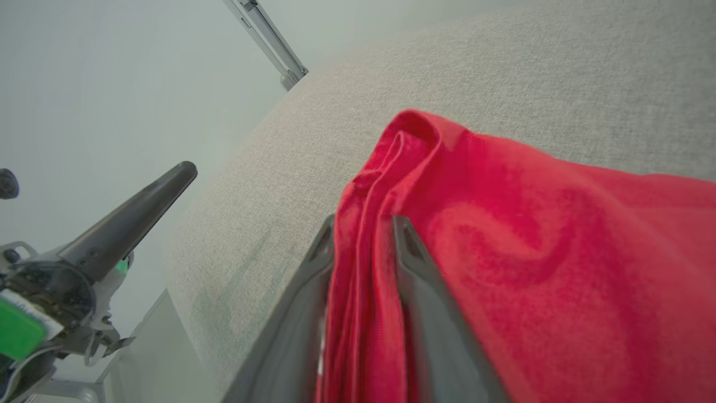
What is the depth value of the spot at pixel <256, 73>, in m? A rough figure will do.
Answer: That's 0.98 m.
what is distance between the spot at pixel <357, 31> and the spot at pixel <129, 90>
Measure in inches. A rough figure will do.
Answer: About 25 in apart.
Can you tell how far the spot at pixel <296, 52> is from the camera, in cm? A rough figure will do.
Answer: 103 cm, roughly.
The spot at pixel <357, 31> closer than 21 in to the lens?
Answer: No.
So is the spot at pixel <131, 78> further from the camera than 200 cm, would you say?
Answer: No.
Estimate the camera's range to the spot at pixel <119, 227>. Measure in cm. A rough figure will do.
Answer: Around 15 cm.
